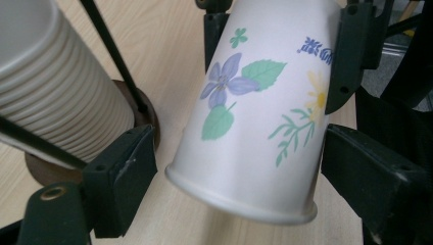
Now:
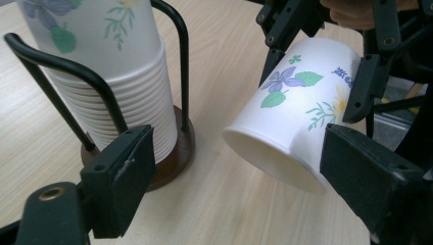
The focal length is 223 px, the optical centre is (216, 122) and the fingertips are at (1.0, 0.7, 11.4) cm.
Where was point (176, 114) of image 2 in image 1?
[122, 92]
